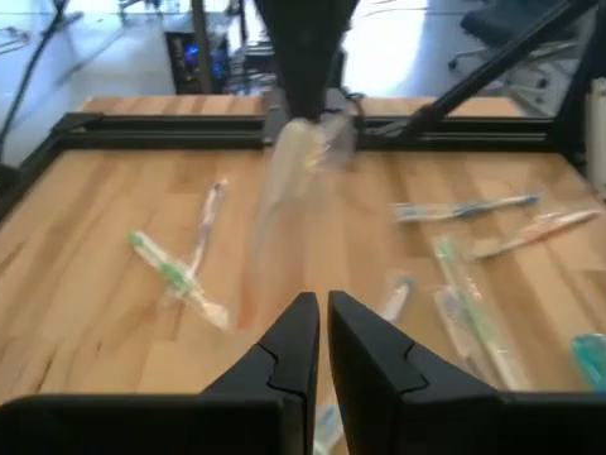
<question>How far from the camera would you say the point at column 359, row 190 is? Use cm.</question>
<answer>~51.8 centimeters.</answer>
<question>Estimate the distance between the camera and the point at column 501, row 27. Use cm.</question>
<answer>~206.6 centimeters.</answer>
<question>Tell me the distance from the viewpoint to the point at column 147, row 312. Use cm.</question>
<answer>~37.1 centimeters.</answer>
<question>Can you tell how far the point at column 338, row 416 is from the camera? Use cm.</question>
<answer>~30.3 centimeters.</answer>
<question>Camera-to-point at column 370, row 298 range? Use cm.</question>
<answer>~38.8 centimeters.</answer>
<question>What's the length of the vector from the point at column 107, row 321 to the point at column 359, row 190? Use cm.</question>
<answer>~32.0 centimeters.</answer>
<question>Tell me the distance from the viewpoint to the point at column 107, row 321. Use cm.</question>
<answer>~36.3 centimeters.</answer>
